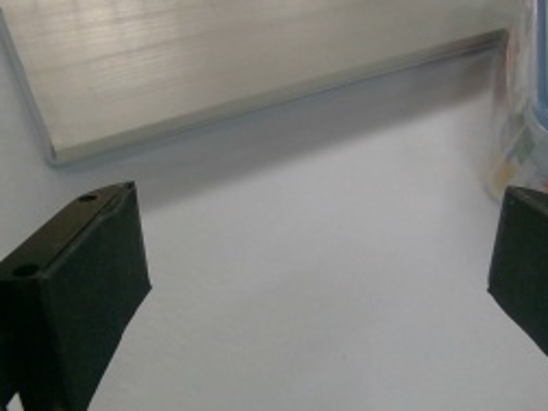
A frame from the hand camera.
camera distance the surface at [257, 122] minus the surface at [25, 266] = 22.0 cm
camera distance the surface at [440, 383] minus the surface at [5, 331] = 13.3 cm
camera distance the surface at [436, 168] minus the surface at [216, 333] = 8.2 cm
